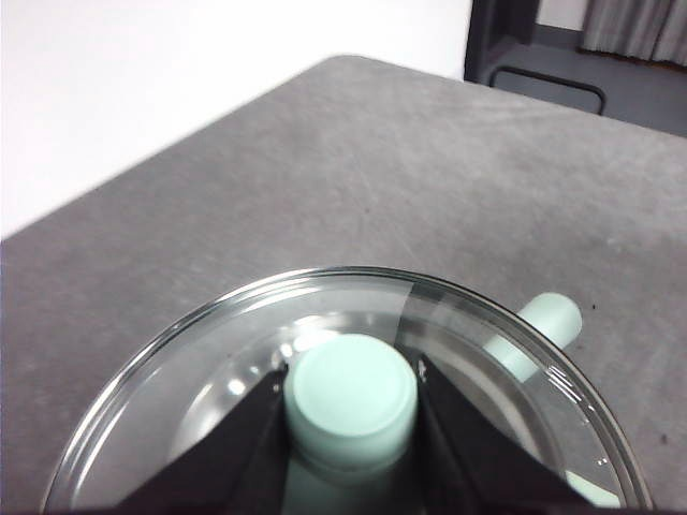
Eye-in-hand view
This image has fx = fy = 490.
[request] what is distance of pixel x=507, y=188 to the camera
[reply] Roughly 57.5 centimeters
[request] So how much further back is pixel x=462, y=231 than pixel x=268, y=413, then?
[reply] Roughly 42.6 centimeters
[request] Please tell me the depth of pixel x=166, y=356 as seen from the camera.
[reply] Roughly 16.6 centimeters
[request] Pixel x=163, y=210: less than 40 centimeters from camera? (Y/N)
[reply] N
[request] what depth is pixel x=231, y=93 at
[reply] Roughly 69.9 centimeters
